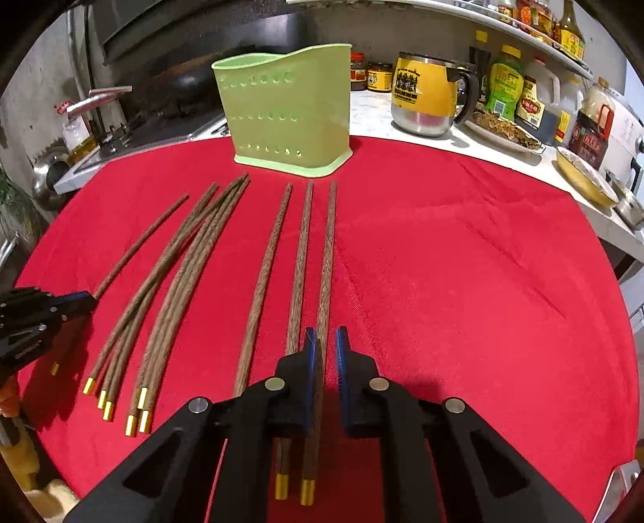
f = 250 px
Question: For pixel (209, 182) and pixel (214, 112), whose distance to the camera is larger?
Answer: pixel (214, 112)

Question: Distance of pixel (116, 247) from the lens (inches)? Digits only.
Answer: 8.0

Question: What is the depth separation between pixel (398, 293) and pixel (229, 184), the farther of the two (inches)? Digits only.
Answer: 3.2

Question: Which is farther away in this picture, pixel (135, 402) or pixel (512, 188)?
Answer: pixel (512, 188)

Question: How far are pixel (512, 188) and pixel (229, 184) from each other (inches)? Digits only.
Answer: 13.3

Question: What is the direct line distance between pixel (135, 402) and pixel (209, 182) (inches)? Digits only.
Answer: 9.5

